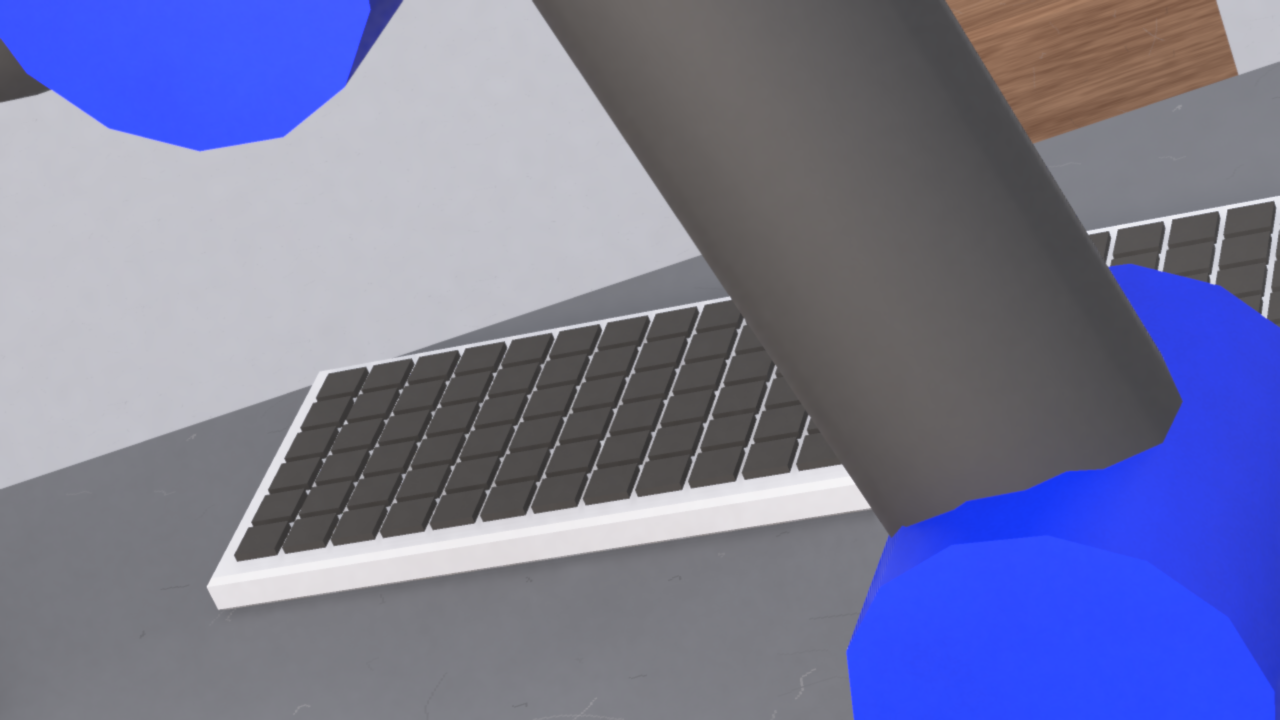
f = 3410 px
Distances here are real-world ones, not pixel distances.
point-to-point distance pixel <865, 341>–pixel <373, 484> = 56 centimetres
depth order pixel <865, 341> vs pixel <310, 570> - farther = pixel <310, 570>
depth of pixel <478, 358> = 124 centimetres
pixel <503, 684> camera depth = 109 centimetres
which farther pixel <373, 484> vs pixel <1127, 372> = pixel <373, 484>
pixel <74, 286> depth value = 333 centimetres
